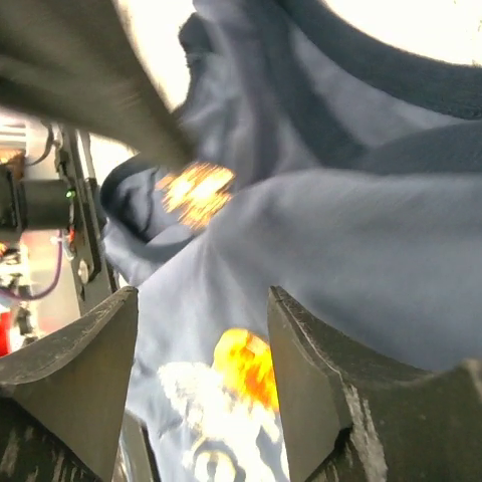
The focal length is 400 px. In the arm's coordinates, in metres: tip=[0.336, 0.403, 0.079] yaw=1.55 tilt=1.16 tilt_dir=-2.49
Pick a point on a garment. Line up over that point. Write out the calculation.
Garment: at (383, 206)
Where the gripper would land: (304, 280)
Error right in the picture ≈ 0.043 m
Error up in the picture ≈ 0.033 m
Picture right, in the arm's axes = (cos(yaw), sin(yaw)) = (cos(1.55), sin(1.55)) = (0.021, 1.000)
Picture up, in the arm's axes = (-sin(yaw), cos(yaw)) = (-1.000, 0.021)
Move = error right × picture right + error up × picture up = 0.043 × (0.021, 1.000) + 0.033 × (-1.000, 0.021) = (-0.032, 0.044) m
New position = tip + move = (0.336, 0.403) + (-0.032, 0.044) = (0.304, 0.447) m
Length of the move = √((-0.032)² + 0.044²) = 0.054 m
Already lined up (within 0.02 m)? 0.054 ≥ 0.02, so no
